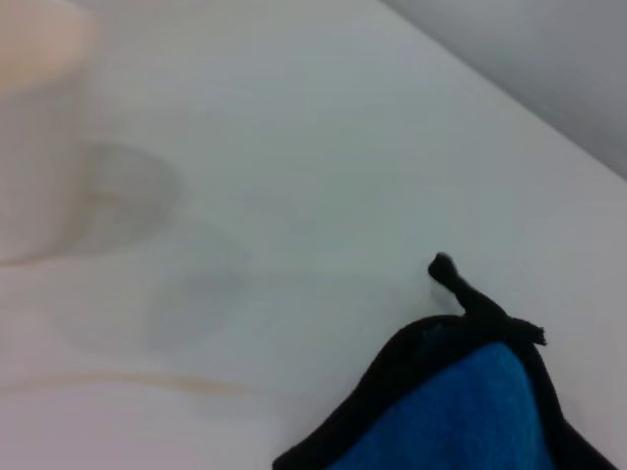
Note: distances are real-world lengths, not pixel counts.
measured distance pixel (123, 101) to pixel (131, 116) = 1.2 cm
pixel (123, 101) depth from viewpoint = 28.5 cm
pixel (81, 218) depth from viewpoint = 23.4 cm
pixel (415, 76) depth (from camera) = 32.5 cm
